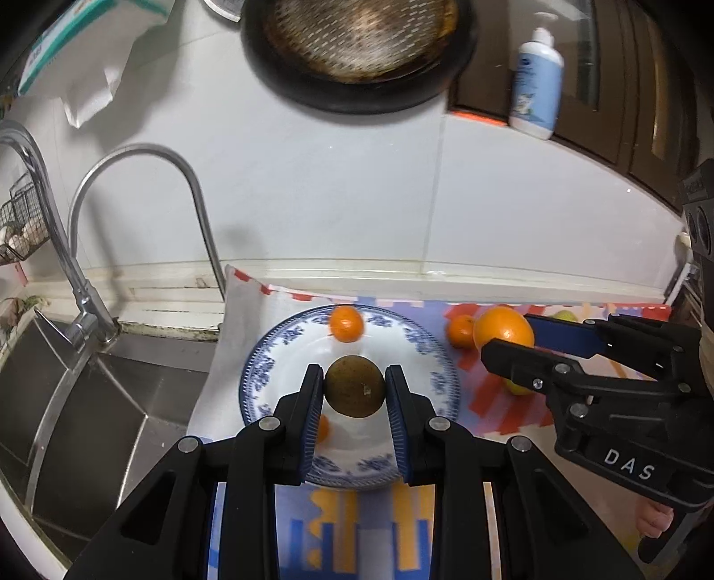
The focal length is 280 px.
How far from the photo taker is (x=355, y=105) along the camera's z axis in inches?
8.24

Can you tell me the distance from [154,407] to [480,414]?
1.235 feet

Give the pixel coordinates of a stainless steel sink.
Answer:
(89,401)

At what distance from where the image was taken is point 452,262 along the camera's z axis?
34.4 cm

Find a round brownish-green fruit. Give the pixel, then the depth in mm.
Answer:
[354,386], 109 mm

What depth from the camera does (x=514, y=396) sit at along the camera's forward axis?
25.6 cm

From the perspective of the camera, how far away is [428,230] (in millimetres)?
316

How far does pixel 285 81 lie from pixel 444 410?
0.346 metres

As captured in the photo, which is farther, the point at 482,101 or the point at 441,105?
the point at 482,101

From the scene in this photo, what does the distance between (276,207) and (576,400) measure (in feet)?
1.056

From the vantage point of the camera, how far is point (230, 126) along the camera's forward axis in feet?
0.756

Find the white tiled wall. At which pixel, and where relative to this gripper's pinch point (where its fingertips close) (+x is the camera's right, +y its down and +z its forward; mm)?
(335, 200), offset (-20, -150, 164)

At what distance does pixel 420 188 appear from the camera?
0.923 feet

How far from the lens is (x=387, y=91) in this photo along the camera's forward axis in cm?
19.1

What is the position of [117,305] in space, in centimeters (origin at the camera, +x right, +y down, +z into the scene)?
(-42.7, 0.4, 35.8)

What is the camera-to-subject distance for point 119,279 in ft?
1.148

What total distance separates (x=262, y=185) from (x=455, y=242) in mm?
244

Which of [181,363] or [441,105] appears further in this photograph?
[181,363]

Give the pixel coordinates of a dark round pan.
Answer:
[357,45]

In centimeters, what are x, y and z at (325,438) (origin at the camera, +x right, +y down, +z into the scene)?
(-2.5, 12.0, 22.1)
